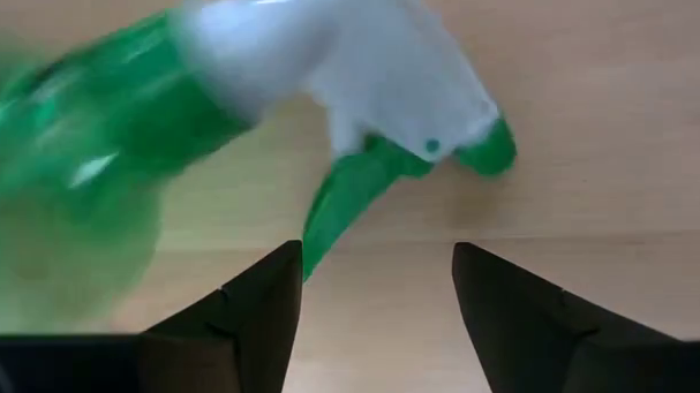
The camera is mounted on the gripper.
**In this picture, how far from the camera is the spot at pixel (78, 212)? A rough figure will do. Tell me briefly.**
0.13 m or so.

**How far is the spot at pixel (133, 47) from where the picture was taken? A rough figure will do. Answer in a sentence.**
That's 0.11 m.

**So how far away from us is the spot at pixel (467, 168) in this picture? A rough figure will do. Tell me briefly.**
Around 0.11 m.

**which one closer to camera, the spot at pixel (550, 362) or the spot at pixel (332, 125)? Tell me briefly.**
the spot at pixel (550, 362)

**Estimate the distance between the camera and the spot at pixel (492, 387). A rough figure will do. Tell me briefly.**
Around 0.08 m.

**Estimate the camera's range to the spot at pixel (627, 272). A rough figure will do. Tell me briefly.**
Approximately 0.10 m.

